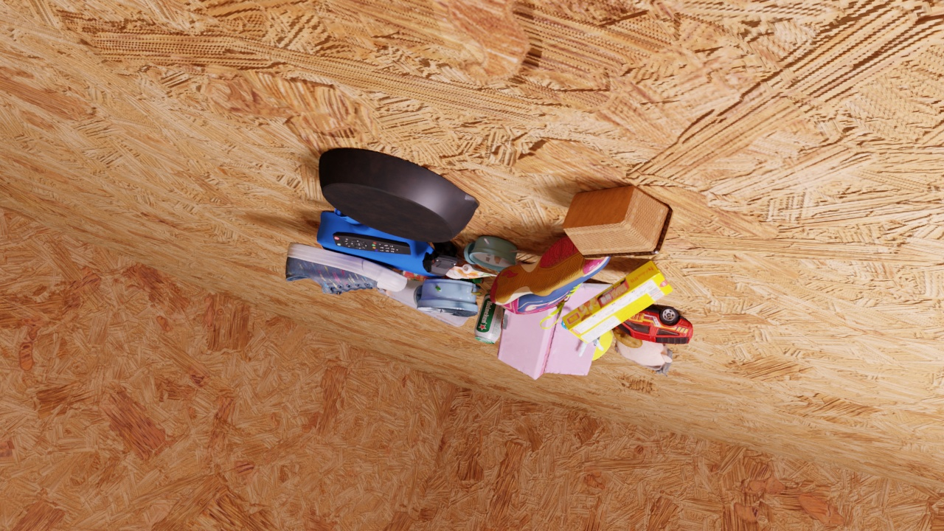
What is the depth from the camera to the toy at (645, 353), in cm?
127.7
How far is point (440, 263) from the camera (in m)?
1.10
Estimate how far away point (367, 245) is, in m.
1.08
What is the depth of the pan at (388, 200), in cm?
100.8
